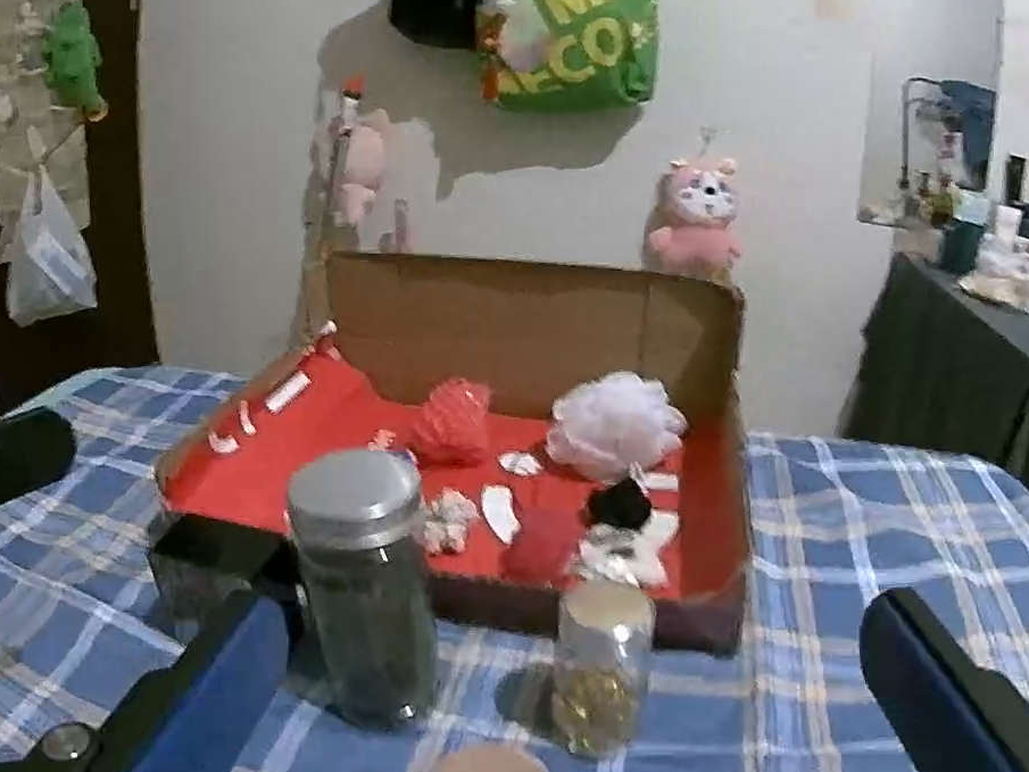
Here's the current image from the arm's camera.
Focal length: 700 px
Should the photographer's focus distance for the metal lid at (355, 492) be set nearer or farther compared with that for the black pom-pom at (623, 506)?
Nearer
For a viewer looking at a mirror reflection of this photo, which item sits on the right-hand side, the metal lid at (355, 492) or the red yarn ball at (544, 548)?
The metal lid
Would the lens need a shorter focus distance for the red spiky ball at (456, 421) than for the metal lid at (355, 492)?
No
To move the black pom-pom at (623, 506) onto the spot of the red spiky ball at (456, 421) by the shortest path, which way does it go in the image, left or right?
Left
Calling sorted(objects, key=lambda o: o.y) on pixel coordinates with y pointing down, which is last, the red yarn ball at (544, 548) or the red spiky ball at (456, 421)?
The red yarn ball
